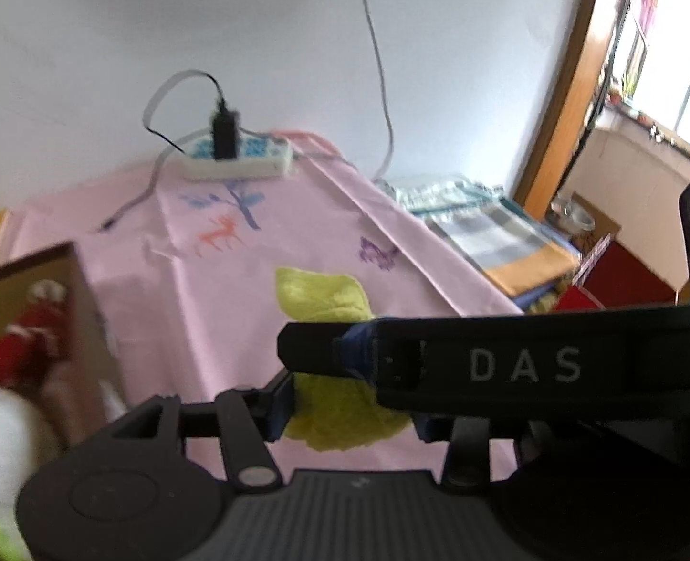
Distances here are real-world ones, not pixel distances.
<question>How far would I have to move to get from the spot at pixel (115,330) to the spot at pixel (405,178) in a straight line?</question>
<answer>0.774 metres</answer>
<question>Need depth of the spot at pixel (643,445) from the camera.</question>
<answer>0.052 metres</answer>
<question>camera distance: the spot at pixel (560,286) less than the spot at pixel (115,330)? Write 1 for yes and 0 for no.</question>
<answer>0</answer>
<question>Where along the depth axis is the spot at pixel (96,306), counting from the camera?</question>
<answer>0.222 metres</answer>
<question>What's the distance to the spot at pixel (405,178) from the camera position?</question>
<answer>0.885 metres</answer>
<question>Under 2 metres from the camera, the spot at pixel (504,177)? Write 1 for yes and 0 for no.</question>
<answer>1</answer>
